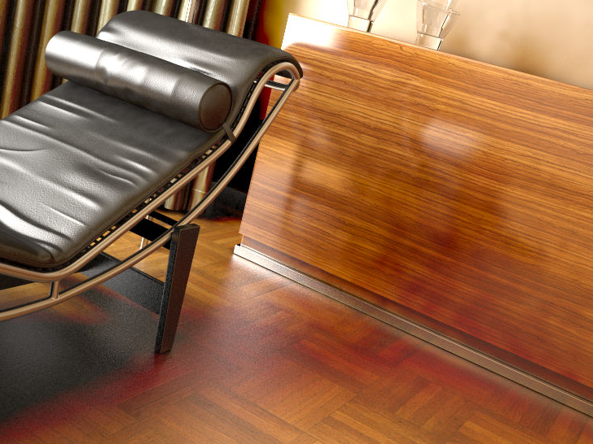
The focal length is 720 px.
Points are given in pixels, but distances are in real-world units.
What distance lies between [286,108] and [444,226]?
69cm

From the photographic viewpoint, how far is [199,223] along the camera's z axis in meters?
2.94

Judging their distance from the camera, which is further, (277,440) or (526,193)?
(526,193)

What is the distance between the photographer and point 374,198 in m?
2.34

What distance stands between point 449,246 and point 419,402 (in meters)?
0.52

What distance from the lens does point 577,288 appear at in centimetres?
203

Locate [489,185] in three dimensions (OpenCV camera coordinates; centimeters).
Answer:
(58, -11, 213)

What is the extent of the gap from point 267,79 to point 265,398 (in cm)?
81

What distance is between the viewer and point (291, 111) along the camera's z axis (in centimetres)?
247

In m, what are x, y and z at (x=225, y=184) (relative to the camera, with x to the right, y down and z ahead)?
(-0.18, -0.10, 1.88)

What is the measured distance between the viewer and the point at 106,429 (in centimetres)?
153

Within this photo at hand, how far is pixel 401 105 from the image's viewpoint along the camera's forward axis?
2.25 metres

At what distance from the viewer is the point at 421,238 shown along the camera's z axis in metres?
2.27

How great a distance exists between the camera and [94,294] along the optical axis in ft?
6.91

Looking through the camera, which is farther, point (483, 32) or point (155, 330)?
point (483, 32)

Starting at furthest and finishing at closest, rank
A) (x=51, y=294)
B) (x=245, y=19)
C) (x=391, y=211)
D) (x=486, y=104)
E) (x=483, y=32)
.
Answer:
(x=245, y=19) → (x=483, y=32) → (x=391, y=211) → (x=486, y=104) → (x=51, y=294)

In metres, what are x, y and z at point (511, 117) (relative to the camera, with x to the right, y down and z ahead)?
(0.63, -0.31, 2.07)

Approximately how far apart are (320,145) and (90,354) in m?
1.03

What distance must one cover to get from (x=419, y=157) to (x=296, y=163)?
459 mm

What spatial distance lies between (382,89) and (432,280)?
633mm

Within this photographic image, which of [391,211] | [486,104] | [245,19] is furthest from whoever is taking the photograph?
[245,19]

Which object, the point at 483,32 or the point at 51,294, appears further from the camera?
the point at 483,32

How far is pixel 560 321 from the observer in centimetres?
207
